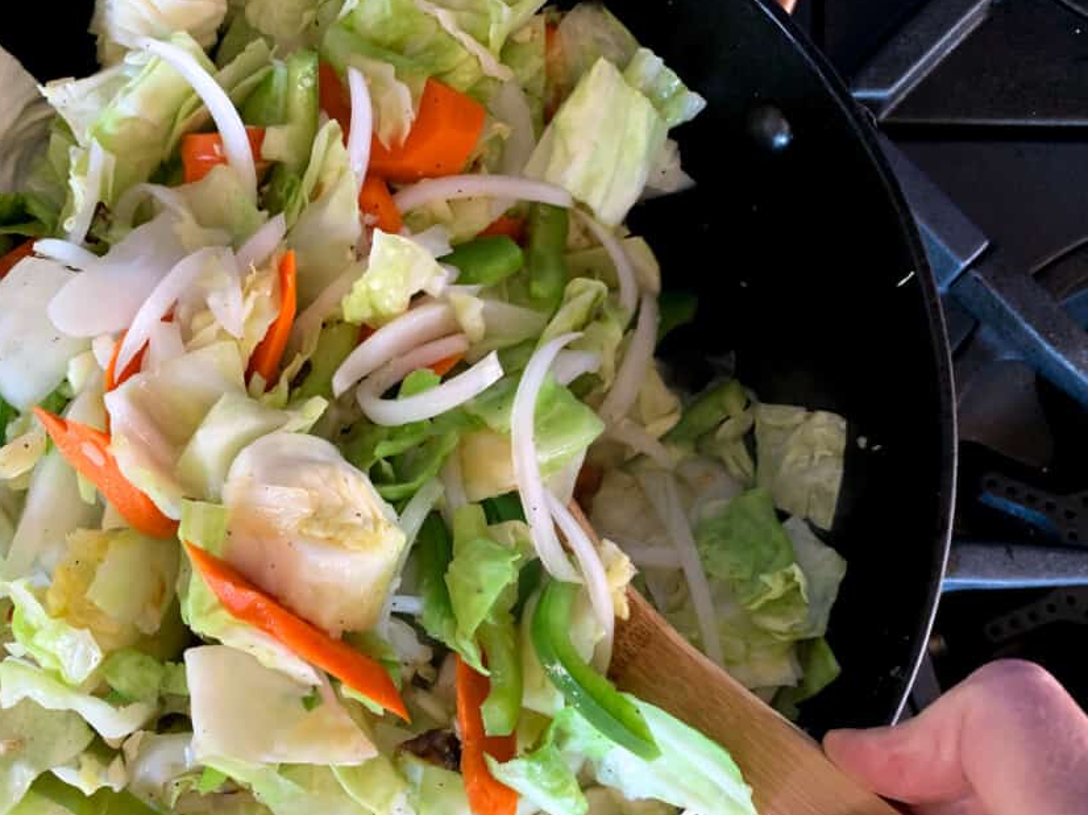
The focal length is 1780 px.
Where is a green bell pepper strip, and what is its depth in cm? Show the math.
Location: (584, 676)
Opposite edges: (538, 604), (646, 760)
Apparent span = sqrt((646 - 538)^2 + (760 - 604)^2) = 190 px
Physical span ≈ 4.7 cm
Distance = focal length * physical span / apparent span = 1780 * 4.7 / 190 = 44.0 cm
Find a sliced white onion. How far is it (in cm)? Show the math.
Location: (531, 460)
Opposite edges: (534, 354), (552, 576)
Apparent span = sqrt((552 - 534)^2 + (576 - 354)^2) = 223 px
Physical span ≈ 5.7 cm
Distance = focal length * physical span / apparent span = 1780 * 5.7 / 223 = 45.5 cm
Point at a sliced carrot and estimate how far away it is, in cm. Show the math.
Location: (295, 632)
Opposite edges: (185, 549), (408, 714)
Apparent span = sqrt((408 - 185)^2 + (714 - 549)^2) = 277 px
Physical span ≈ 6.7 cm
Distance = focal length * physical span / apparent span = 1780 * 6.7 / 277 = 43.1 cm
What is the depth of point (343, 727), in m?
0.444
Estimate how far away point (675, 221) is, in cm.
54.2
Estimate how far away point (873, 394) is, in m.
0.498
